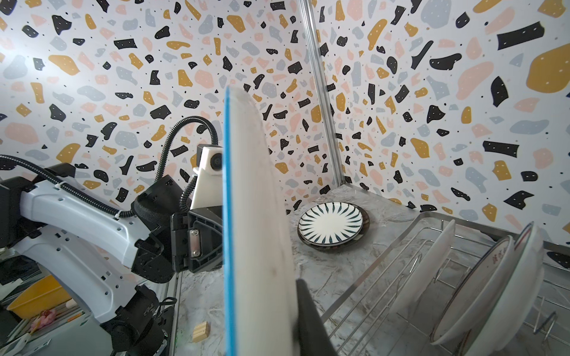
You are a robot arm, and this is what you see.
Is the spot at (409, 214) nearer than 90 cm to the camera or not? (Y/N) Y
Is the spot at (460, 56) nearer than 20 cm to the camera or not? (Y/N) N
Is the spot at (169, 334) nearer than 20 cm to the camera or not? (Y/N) N
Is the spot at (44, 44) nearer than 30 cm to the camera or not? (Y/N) N
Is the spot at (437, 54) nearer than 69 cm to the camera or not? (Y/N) Y
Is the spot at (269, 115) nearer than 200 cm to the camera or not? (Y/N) Y
